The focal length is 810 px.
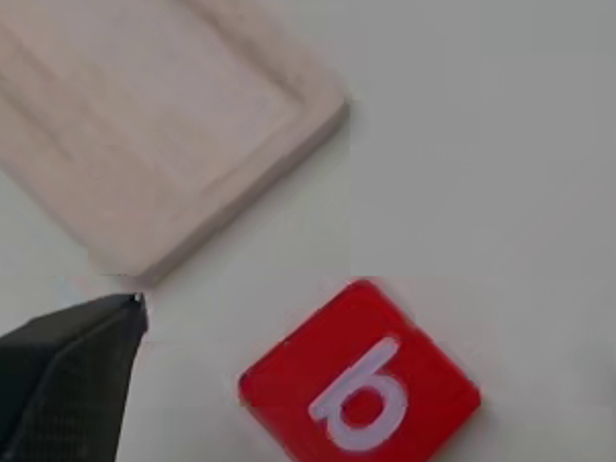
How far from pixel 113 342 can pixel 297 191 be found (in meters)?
0.078

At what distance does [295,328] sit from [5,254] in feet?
0.193

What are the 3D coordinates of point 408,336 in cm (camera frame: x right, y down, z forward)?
(1.8, 1.9, 14.1)

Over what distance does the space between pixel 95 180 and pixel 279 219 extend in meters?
0.038

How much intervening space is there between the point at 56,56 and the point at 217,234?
0.056m

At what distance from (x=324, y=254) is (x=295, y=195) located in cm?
1.5

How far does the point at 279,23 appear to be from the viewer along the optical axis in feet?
0.594

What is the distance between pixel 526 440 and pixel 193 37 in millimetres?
111

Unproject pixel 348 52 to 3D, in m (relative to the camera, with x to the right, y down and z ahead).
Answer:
(0.009, -0.039, 0.177)

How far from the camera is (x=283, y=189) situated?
0.546 ft

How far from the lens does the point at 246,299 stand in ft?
0.507

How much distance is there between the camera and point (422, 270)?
0.514 ft

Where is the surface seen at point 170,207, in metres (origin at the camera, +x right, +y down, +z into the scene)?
(-0.027, -0.005, 0.163)

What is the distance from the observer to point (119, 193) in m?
0.165

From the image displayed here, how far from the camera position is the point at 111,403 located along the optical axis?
0.092 m

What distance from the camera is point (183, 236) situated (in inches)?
6.26

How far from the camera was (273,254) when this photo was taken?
0.159 metres

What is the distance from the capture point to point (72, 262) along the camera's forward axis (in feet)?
0.524
